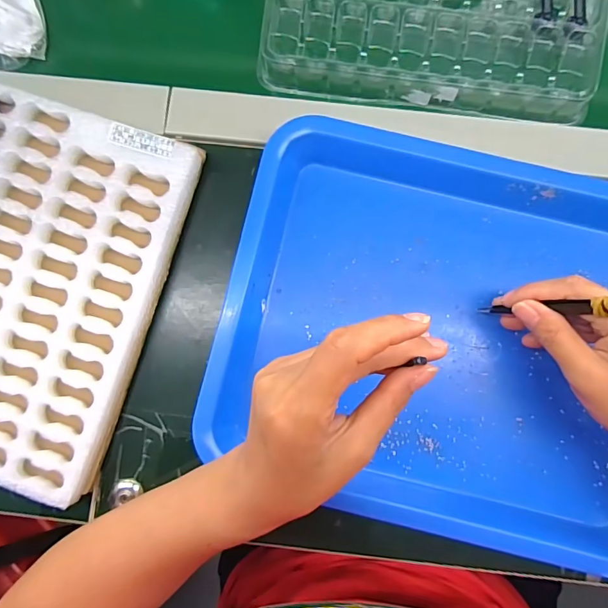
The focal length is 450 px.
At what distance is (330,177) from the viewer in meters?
0.341

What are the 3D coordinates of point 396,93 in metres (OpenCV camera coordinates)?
(0.072, -0.160, 0.346)

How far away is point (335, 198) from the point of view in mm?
341

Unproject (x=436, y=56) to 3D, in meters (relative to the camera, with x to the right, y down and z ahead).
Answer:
(0.102, -0.188, 0.344)

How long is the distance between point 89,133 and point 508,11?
32.8cm

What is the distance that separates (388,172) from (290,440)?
22.4 cm

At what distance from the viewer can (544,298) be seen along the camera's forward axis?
27.0 cm

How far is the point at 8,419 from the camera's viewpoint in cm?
32.4

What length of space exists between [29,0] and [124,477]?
1.256ft

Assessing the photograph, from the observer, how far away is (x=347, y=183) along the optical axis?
1.114 feet

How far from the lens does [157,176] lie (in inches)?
13.34

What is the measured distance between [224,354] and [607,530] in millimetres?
297

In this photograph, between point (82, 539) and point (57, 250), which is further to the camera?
point (57, 250)

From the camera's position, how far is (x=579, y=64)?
340mm

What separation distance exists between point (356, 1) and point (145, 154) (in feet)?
0.657

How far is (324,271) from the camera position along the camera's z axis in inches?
13.48

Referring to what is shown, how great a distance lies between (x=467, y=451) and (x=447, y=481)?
26mm

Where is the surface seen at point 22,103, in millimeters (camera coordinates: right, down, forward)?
(-206, -147, 348)

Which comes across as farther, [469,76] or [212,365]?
[469,76]

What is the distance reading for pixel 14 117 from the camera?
1.136 ft
